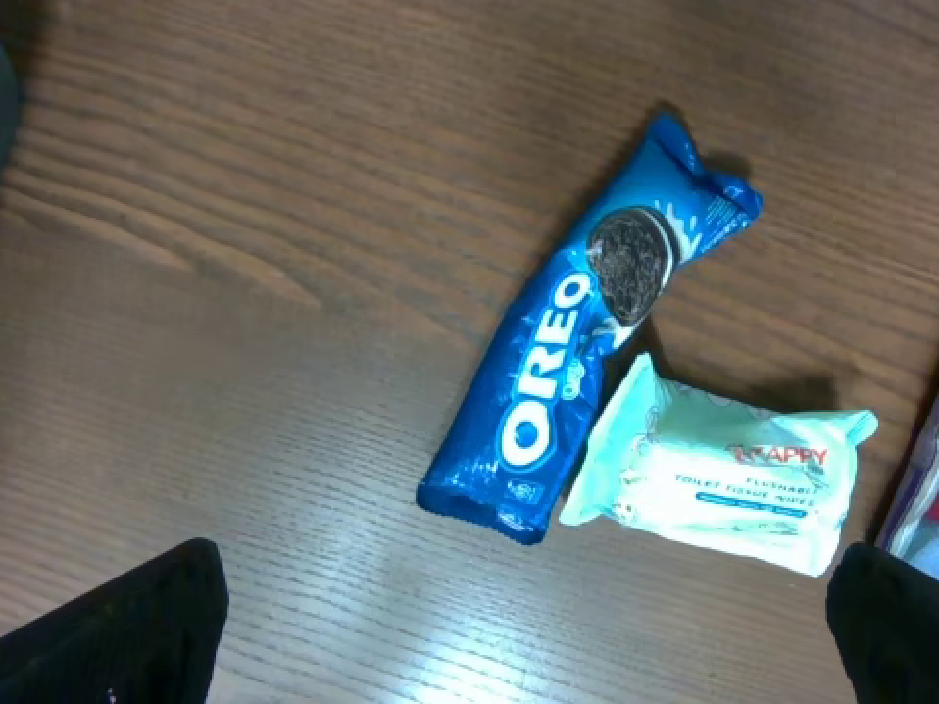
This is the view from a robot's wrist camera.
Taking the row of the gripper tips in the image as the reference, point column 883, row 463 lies above it.
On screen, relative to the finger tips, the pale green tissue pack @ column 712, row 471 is higher.
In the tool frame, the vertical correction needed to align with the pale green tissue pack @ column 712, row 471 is 8.6 cm down.
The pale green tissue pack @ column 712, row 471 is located 18.4 cm from the end effector's fingertips.
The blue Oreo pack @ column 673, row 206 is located 20.1 cm from the end effector's fingertips.
